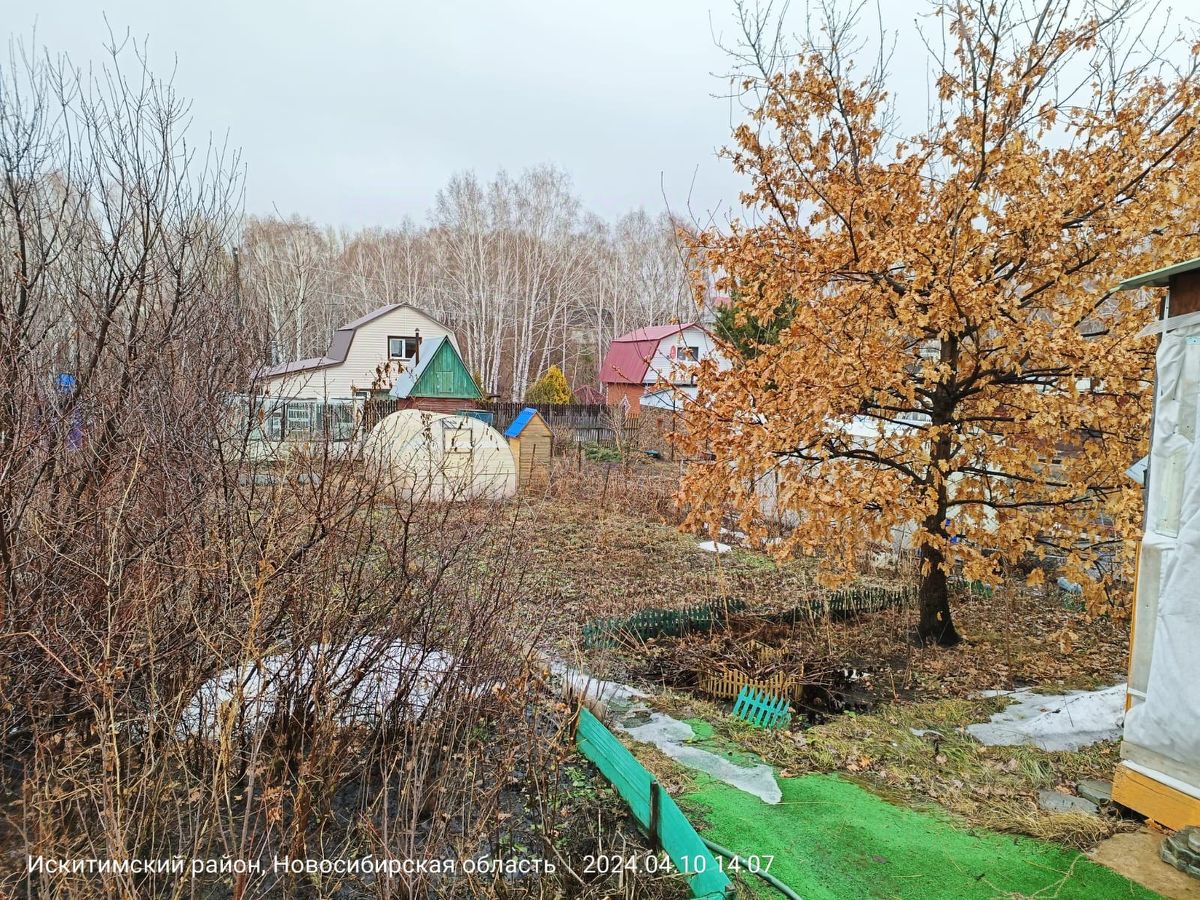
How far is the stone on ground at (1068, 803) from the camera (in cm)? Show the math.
Edge pixels: (1037, 802), (1098, 806)
True span ≈ 35.4 cm
Span in pixels = √((1098 - 1037)² + (806 - 802)²) = 61 px
Focal length ≈ 700 px
Depth = focal length · true span / span in pixels = 700 · 35.4 / 61 = 406.2 cm
